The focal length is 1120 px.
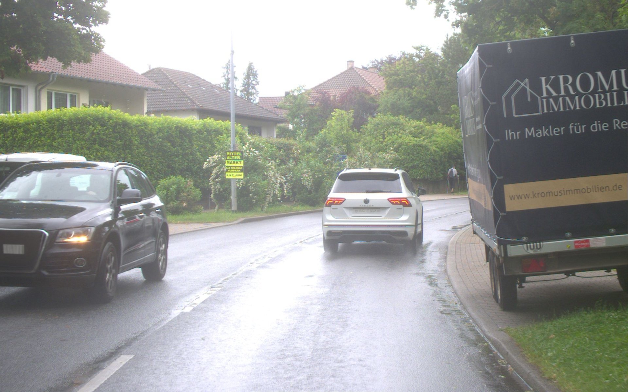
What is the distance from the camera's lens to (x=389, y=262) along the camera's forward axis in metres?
19.8

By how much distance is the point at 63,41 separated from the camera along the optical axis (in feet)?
72.1

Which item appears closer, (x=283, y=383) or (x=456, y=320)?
(x=283, y=383)

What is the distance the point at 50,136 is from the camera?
36.6 meters

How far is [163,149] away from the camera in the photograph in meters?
38.3

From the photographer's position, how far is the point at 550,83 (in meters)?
10.8

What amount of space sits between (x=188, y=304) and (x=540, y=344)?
483 cm

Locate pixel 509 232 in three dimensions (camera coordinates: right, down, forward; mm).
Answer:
(1920, 392, 10889)

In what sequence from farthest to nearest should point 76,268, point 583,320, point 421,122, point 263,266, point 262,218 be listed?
point 421,122 → point 262,218 → point 263,266 → point 76,268 → point 583,320

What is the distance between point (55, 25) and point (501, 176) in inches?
534

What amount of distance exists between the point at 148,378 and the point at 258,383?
0.83 m

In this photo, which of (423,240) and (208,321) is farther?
(423,240)

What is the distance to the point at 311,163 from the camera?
161 feet

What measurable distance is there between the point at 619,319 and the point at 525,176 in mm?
1619

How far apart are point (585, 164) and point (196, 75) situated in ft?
223

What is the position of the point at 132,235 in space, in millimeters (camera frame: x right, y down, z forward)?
(-2229, 536, 13924)

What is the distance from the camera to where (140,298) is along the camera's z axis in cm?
1365

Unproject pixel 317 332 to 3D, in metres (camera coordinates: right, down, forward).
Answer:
(0.06, 1.37, 11.05)

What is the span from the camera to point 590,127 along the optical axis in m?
10.8

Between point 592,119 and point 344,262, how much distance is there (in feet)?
30.9

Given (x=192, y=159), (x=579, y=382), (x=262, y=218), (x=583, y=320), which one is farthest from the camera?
(x=192, y=159)

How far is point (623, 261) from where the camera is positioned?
1091 cm

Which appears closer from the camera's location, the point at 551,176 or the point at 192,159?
the point at 551,176
